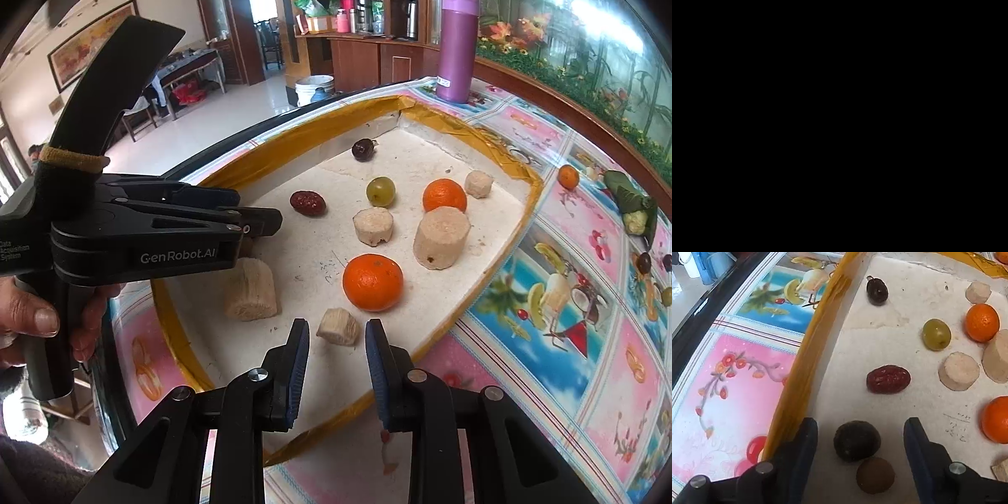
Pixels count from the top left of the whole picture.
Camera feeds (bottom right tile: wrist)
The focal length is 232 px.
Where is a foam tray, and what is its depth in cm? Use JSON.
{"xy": [821, 316], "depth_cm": 13.6}
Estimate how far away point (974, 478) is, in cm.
6.7
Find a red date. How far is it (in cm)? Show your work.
Location: (887, 379)
Edges: (866, 379), (910, 379)
Span in pixels = 910 - 866 = 44 px
Actual span: about 3.0 cm
Distance from the camera = focal length * actual span / span in pixels = 232 * 3.0 / 44 = 15.8 cm
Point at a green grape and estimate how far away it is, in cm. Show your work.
Location: (935, 334)
Edges: (924, 323), (947, 346)
Span in pixels = sqrt((947 - 924)^2 + (346 - 323)^2) = 33 px
Actual span: about 2.5 cm
Distance from the camera = focal length * actual span / span in pixels = 232 * 2.5 / 33 = 17.6 cm
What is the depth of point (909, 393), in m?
0.16
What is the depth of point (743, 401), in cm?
14.8
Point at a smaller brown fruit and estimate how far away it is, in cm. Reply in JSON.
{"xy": [875, 475], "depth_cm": 11.1}
